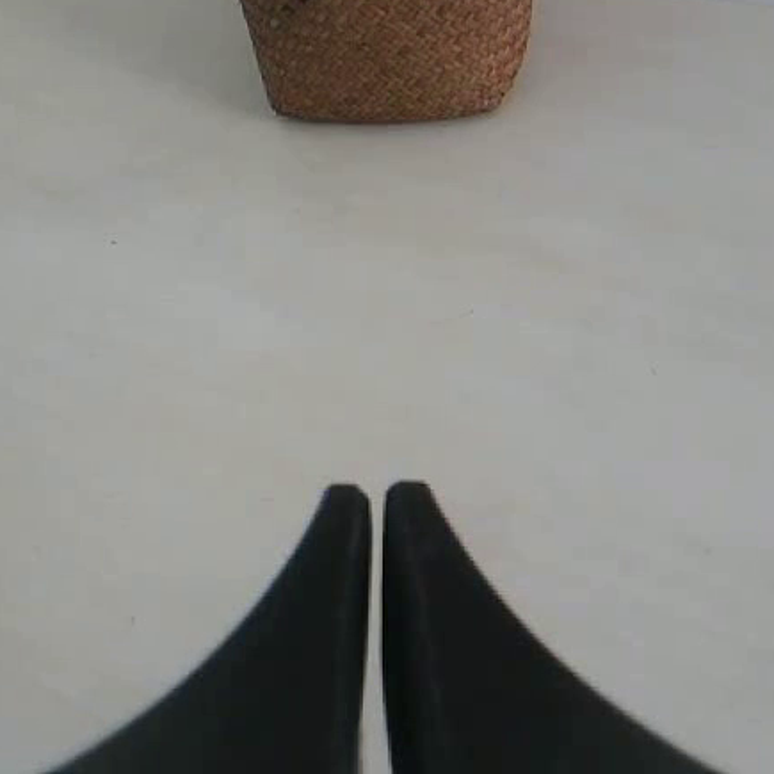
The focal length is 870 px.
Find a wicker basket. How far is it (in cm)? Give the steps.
Location: (381, 18)
Edge pixels: (248, 20), (529, 20)
Apparent size = 529 - 248 = 281 px
True size: about 18.2 cm
Distance from the camera = focal length * true size / apparent size = 870 * 18.2 / 281 = 56.3 cm
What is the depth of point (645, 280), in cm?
48.6
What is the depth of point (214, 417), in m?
0.452
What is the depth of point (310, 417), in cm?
44.7
